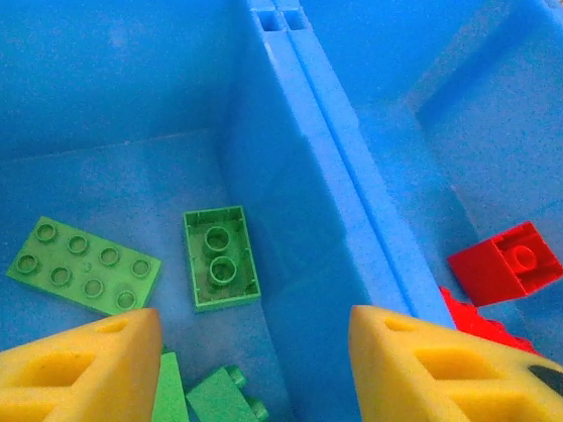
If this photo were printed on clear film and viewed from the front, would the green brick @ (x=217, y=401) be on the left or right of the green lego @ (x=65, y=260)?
right
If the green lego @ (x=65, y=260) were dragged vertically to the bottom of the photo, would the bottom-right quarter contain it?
no
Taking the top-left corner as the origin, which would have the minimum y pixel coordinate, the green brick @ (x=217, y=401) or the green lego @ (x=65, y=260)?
the green lego
